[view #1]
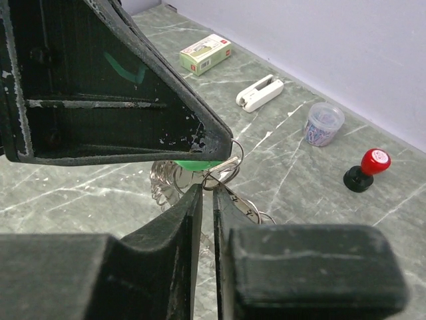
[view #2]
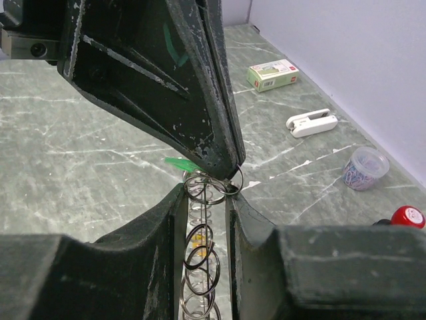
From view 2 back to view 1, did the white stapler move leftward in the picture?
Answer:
yes
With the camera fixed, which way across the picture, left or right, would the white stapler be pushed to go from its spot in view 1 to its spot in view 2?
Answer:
right
